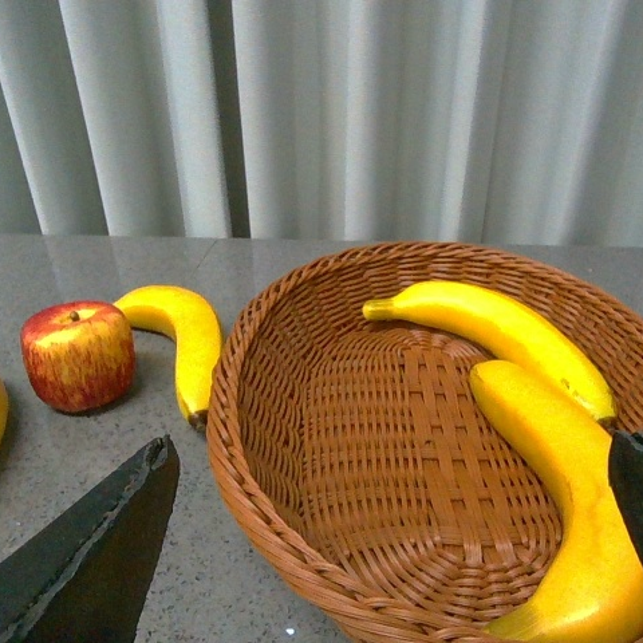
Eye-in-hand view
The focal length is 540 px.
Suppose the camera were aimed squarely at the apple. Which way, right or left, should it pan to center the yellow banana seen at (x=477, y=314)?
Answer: right
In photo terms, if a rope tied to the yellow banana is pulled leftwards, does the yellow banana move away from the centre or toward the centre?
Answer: toward the centre
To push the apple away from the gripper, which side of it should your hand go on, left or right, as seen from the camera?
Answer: right
